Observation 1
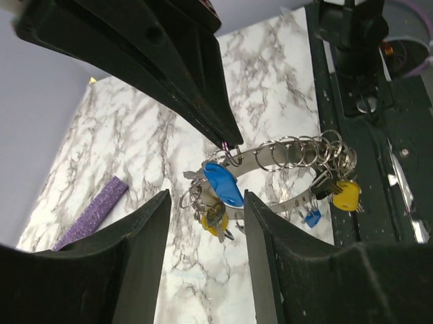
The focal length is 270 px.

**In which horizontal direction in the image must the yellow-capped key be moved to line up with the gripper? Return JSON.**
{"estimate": "left"}

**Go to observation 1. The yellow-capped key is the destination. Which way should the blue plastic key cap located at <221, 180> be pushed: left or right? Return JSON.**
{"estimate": "right"}

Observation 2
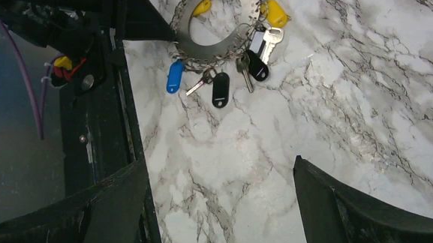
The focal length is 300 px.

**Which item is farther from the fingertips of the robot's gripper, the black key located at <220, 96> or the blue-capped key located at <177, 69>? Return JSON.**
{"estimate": "blue-capped key"}

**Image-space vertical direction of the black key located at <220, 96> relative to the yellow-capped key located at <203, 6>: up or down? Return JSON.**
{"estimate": "down"}

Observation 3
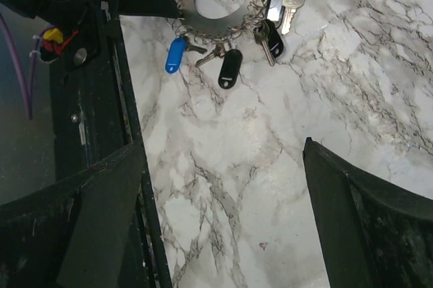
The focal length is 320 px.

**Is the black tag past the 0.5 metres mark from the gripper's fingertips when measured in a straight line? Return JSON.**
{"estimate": false}

